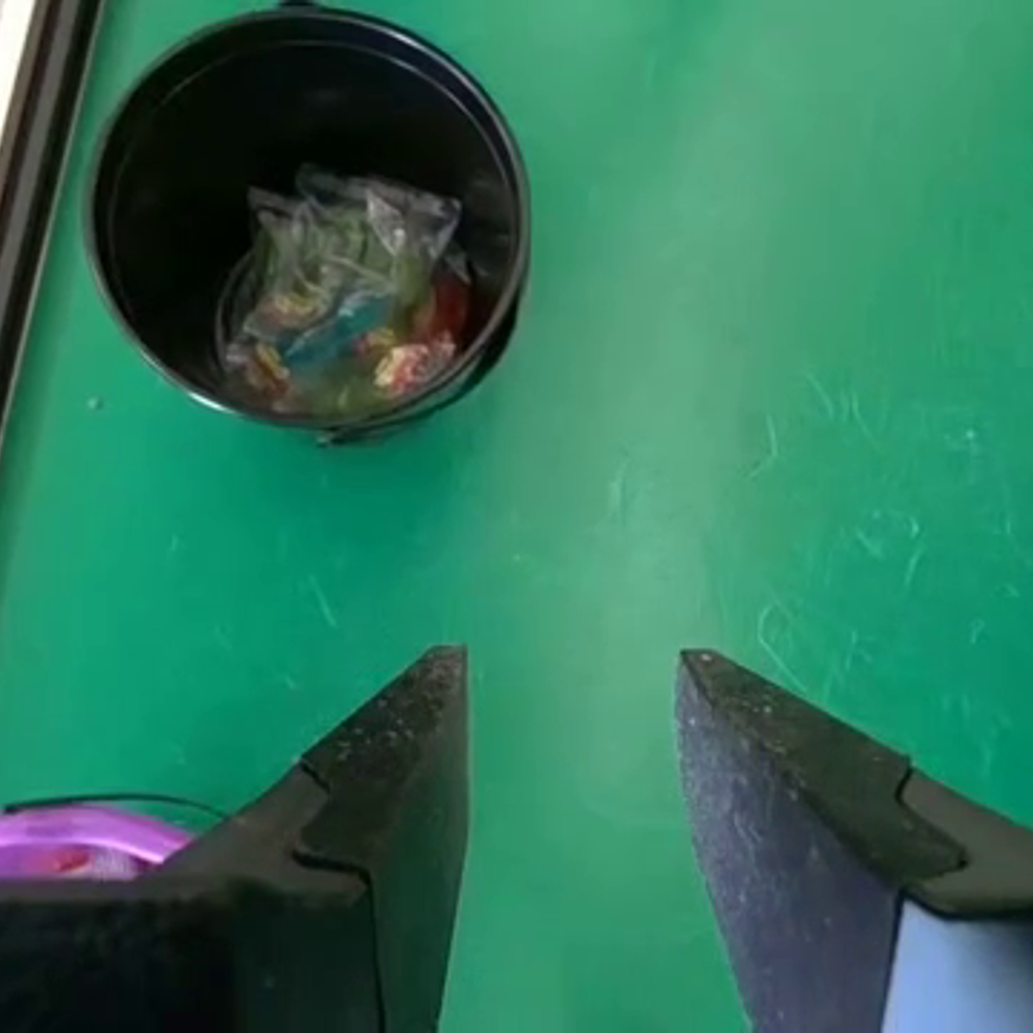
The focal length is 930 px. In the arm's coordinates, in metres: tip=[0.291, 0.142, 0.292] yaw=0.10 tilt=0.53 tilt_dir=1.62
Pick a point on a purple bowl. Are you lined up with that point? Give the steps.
Purple bowl: pixel (78, 842)
Spot straight below the gripper: (499, 692)
Error right in the image: about -0.121 m
Error up in the image: about -0.041 m
Image right, in the arm's axes = (cos(yaw), sin(yaw)) = (cos(0.10), sin(0.10)) = (0.995, 0.100)
Image up, in the arm's axes = (-sin(yaw), cos(yaw)) = (-0.100, 0.995)
Move = error right * image right + error up * image up = -0.121 * (0.995, 0.100) + (-0.041) * (-0.100, 0.995) = (-0.116, -0.053) m
New position = tip + move = (0.291, 0.142) + (-0.116, -0.053) = (0.175, 0.089) m
Distance to move = sqrt((-0.116)^2 + (-0.053)^2) = 0.128 m
Lined up (within 0.02 m)? 0.128 >= 0.02, so no
